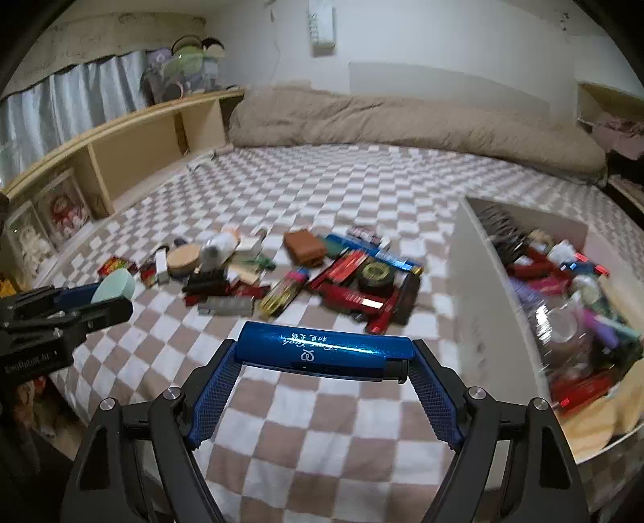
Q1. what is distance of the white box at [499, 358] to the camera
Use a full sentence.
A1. From where the picture was taken, the white box at [499, 358] is about 13.6 centimeters away.

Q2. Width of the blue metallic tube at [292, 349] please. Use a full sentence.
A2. The blue metallic tube at [292, 349] has a width of 2.0 centimeters.

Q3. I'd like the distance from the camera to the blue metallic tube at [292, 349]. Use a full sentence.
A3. The blue metallic tube at [292, 349] is at a depth of 10.3 centimeters.

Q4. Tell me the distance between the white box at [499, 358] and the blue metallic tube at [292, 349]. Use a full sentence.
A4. In the real scene, the white box at [499, 358] and the blue metallic tube at [292, 349] are separated by 14.3 centimeters, point to point.

